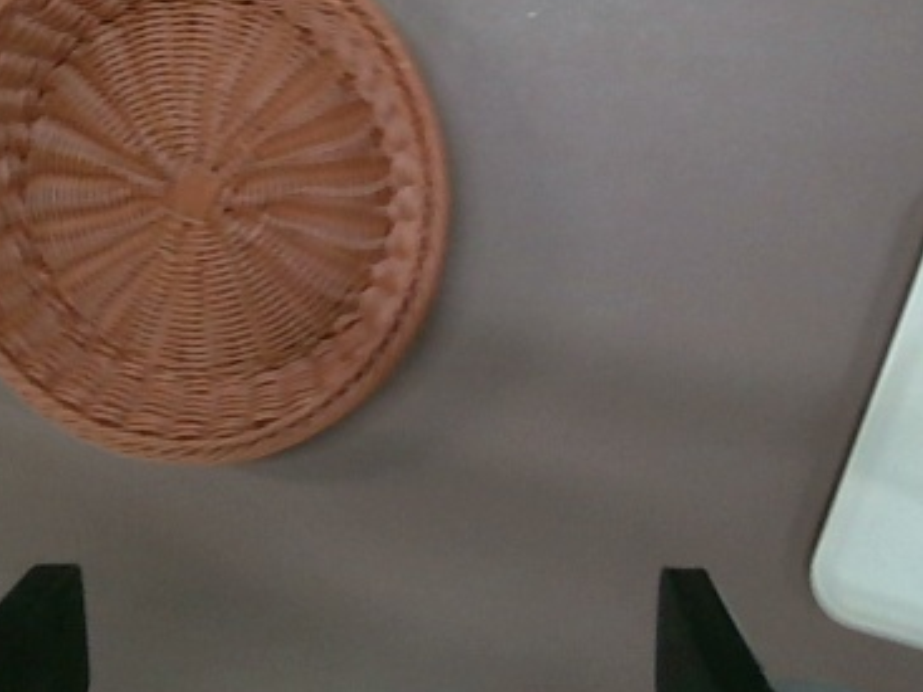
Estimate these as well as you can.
How far ahead of your fingertips is the round wicker basket near (184, 187), counting only the way the gripper faces? Use mm. Answer in a sentence. -> Only counting the approach direction, the round wicker basket near (184, 187) is forward of the fingertip plane by 409 mm.
is the round wicker basket near (184, 187) more right than the gripper fingers -> no
In the image, to point at the round wicker basket near (184, 187), up or down for the end effector? Answer in a sentence. -> For the jaws to point directly at the round wicker basket near (184, 187), the camera frame direction is up.
